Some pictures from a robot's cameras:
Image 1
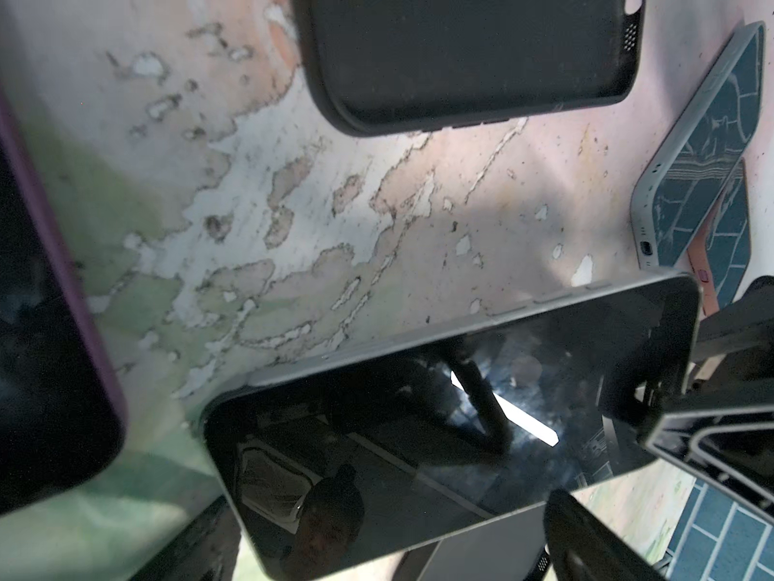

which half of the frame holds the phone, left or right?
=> right
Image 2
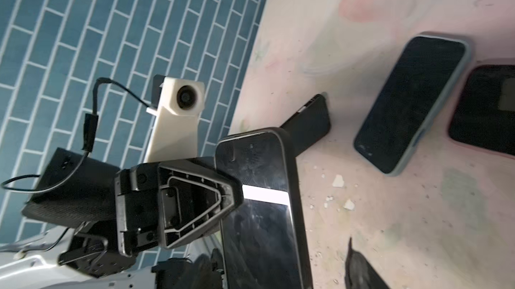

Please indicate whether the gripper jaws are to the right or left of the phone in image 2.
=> left
